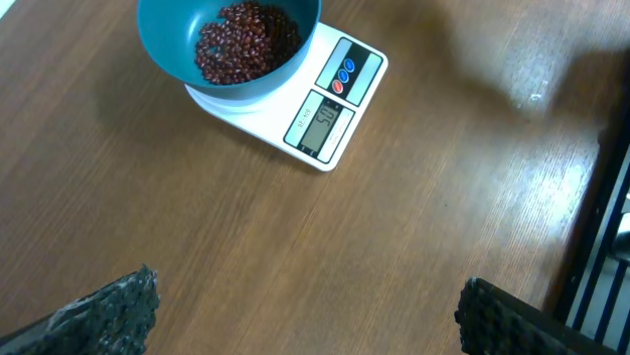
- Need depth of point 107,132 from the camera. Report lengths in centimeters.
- 38.4 centimeters
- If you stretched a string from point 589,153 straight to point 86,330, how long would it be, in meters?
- 0.456 meters
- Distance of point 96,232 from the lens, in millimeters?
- 358 millimeters
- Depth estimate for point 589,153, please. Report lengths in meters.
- 0.356 meters
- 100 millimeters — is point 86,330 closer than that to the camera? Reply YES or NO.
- YES
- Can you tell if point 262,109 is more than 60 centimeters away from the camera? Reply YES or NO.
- NO
